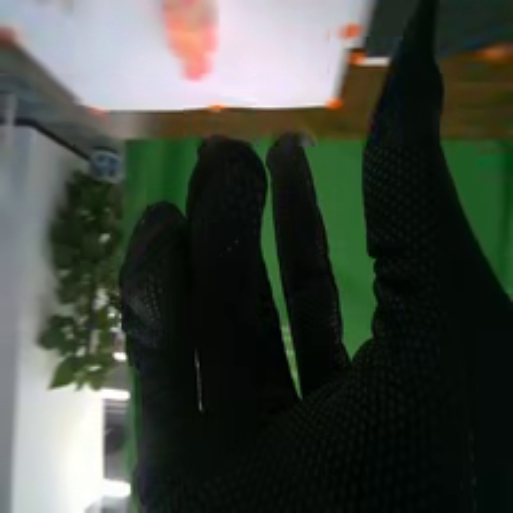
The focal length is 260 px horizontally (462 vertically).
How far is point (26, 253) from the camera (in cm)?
224.6
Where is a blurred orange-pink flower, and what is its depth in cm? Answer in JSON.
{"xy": [191, 37], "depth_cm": 19.9}
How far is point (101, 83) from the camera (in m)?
0.278
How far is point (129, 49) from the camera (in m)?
0.235
